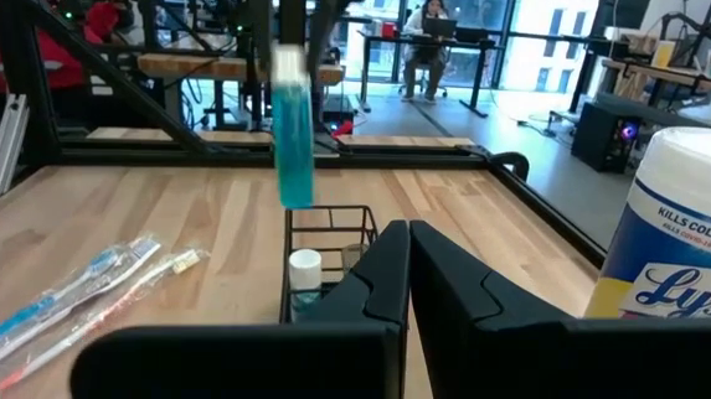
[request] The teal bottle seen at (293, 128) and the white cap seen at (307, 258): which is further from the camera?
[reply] the white cap
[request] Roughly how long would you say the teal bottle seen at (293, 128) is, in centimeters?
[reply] 9 centimeters
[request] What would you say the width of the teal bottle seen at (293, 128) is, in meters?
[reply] 0.02 meters
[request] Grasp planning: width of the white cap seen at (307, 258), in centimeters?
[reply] 2 centimeters
